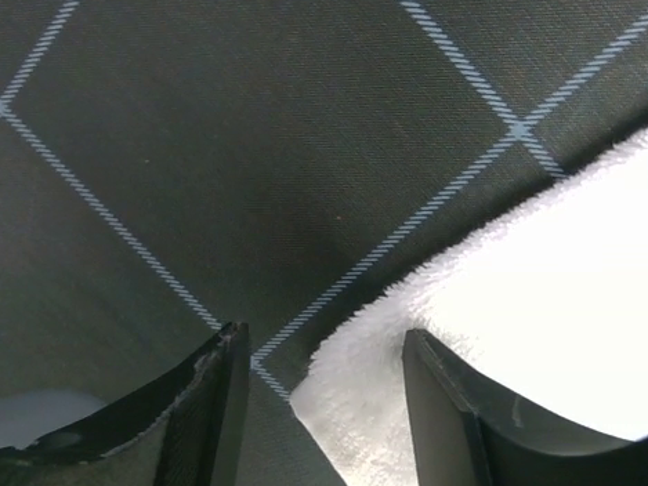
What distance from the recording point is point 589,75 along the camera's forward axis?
13.1 centimetres

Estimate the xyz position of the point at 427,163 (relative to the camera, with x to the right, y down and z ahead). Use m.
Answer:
(0.028, -0.021, 0.145)

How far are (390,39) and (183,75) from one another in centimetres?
5.7

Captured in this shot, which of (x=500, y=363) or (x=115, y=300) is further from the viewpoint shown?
(x=115, y=300)

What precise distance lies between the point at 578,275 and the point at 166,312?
123mm

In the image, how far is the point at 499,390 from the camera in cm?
9.3

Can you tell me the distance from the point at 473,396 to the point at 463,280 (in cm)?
6.2

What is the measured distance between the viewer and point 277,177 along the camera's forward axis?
0.506 feet

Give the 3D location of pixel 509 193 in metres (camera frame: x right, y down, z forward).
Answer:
(0.049, -0.013, 0.142)

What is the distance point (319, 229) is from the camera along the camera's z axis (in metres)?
0.156

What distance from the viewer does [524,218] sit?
0.463ft

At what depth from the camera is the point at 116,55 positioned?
0.155 meters

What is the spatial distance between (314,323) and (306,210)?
0.115ft

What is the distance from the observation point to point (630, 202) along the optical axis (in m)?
0.133

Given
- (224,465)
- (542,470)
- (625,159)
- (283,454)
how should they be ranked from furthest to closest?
(283,454) > (625,159) > (224,465) > (542,470)

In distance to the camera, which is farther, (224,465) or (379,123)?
(379,123)

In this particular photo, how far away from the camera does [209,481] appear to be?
95 millimetres

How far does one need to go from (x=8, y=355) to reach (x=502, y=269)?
0.170m

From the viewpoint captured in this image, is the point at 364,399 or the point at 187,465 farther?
the point at 364,399

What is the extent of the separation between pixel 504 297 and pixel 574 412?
39 mm

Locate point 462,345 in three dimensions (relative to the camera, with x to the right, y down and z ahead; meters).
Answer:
(0.039, 0.029, 0.150)

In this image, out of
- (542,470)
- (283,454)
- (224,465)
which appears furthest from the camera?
(283,454)

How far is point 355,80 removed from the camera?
14.3 centimetres
